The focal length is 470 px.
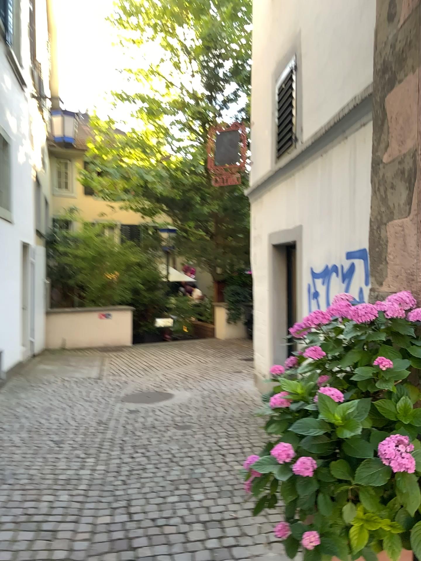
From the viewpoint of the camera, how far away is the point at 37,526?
271cm

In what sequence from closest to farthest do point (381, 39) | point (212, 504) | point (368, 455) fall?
point (368, 455) < point (381, 39) < point (212, 504)

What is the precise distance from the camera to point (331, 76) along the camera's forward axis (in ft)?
12.9

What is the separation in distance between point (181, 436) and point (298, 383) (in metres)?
2.68

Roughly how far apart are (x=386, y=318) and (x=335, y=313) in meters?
0.21

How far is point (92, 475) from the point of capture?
342 cm

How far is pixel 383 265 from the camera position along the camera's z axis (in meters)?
2.31

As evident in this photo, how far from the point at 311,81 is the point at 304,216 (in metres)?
1.31

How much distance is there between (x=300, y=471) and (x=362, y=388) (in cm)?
38

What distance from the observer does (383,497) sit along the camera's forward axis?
1.62m

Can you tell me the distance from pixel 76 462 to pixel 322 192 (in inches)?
119

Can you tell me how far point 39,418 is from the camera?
4.82 meters

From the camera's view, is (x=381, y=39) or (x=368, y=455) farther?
(x=381, y=39)

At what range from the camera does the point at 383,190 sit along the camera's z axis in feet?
7.58

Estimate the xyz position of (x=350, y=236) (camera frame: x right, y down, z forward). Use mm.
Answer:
(1053, -281, 3492)

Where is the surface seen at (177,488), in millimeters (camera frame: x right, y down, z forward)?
(-216, 1451, 3170)

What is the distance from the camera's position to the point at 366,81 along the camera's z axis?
314cm

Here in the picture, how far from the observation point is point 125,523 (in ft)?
8.97

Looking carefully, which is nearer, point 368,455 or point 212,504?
point 368,455

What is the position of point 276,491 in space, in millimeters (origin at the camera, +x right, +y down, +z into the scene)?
(262, 853, 1844)

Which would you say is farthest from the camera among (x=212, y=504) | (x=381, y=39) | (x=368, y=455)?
(x=212, y=504)

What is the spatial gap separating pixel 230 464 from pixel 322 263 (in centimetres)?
186
